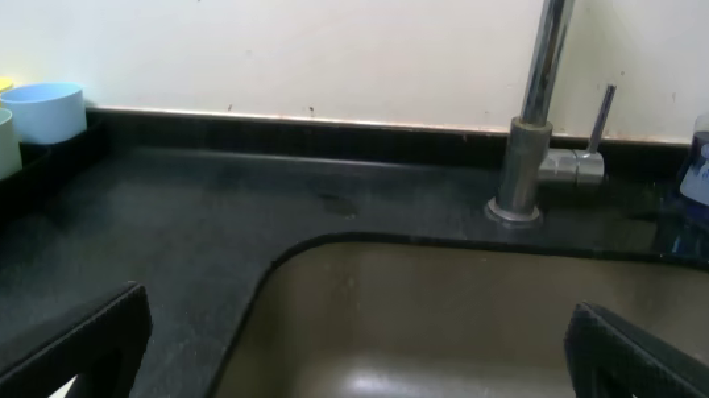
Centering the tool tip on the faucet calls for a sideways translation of 16 cm right.
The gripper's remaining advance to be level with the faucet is 29 cm.
